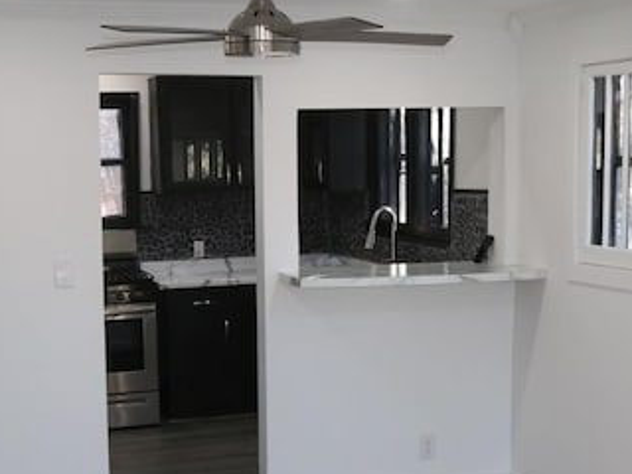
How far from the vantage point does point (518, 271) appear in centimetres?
570

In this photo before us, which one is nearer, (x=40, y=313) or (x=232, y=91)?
(x=40, y=313)

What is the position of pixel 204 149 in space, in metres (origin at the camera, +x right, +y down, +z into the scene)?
(-0.71, -0.56, 7.73)

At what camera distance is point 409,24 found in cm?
567

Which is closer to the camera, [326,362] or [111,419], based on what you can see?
[326,362]

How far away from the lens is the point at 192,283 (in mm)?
7452

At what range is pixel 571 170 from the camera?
5.45 meters

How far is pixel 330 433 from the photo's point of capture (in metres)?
5.78

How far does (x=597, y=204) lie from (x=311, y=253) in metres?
3.22

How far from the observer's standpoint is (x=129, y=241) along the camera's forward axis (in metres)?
7.87

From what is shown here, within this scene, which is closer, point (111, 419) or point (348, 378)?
point (348, 378)

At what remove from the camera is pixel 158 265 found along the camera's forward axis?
7.88 meters

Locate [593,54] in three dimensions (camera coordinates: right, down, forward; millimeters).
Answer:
(1217, -801, 5255)

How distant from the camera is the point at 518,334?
5942 millimetres

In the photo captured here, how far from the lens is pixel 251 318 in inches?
299

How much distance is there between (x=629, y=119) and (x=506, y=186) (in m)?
0.94

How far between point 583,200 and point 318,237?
3.26 m

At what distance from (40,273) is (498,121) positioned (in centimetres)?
232

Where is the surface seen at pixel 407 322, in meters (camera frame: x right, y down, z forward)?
(0.45, 0.42, 5.84)

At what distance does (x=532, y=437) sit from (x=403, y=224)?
188cm

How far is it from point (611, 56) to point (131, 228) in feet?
12.2
